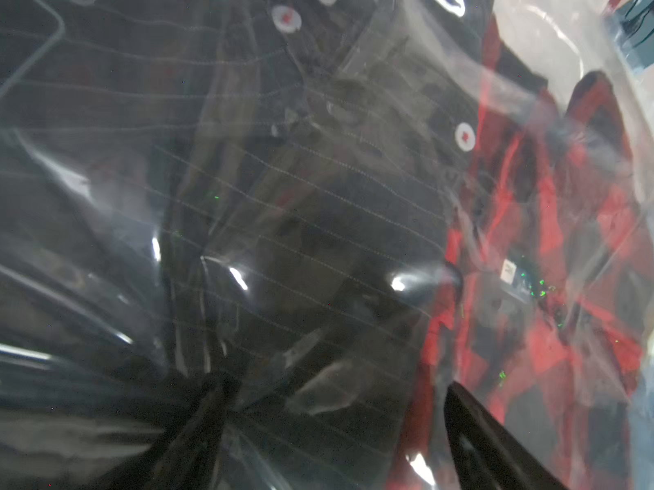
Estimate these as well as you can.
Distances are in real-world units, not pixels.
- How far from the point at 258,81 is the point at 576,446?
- about 23.1 centimeters
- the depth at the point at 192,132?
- about 8.4 centimeters
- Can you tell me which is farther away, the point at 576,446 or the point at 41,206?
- the point at 576,446
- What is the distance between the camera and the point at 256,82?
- about 9.4 centimeters
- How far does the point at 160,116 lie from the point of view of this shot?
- about 8.1 centimeters
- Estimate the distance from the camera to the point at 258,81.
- about 9.4 centimeters
